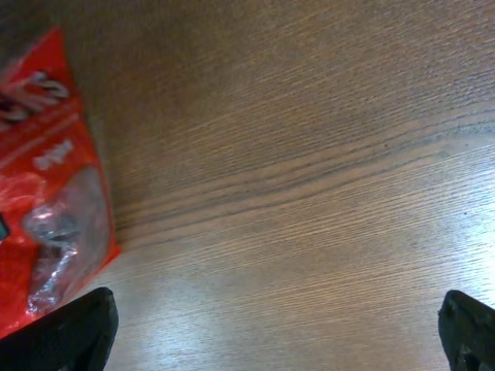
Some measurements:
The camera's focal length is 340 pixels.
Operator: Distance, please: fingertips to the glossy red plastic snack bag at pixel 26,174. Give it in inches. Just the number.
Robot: 6.6
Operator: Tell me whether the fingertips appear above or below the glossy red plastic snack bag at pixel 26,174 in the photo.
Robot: below
